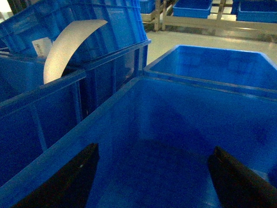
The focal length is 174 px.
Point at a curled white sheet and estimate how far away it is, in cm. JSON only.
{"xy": [64, 48], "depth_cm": 34.9}
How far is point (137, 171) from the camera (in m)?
0.35
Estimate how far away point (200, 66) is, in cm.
70.9
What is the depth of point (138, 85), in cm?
34.7
